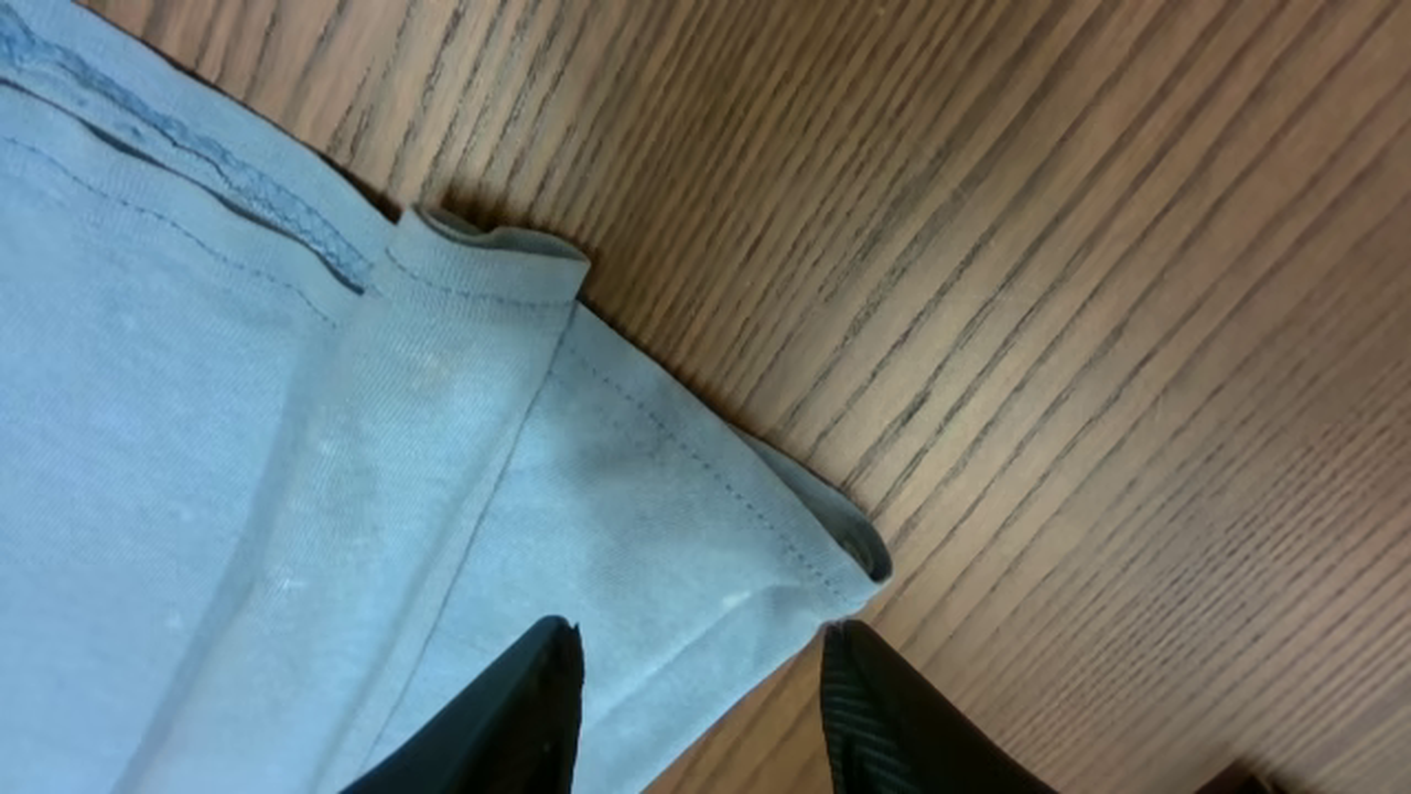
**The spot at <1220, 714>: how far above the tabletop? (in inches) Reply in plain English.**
Measured up from the tabletop, the spot at <1220, 714> is at 0.0 inches.

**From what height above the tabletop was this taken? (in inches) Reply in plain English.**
The lens's height over the tabletop is 5.3 inches.

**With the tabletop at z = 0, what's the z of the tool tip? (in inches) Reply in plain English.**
To bring its tips level with the tabletop, the hand must descend 2.5 inches.

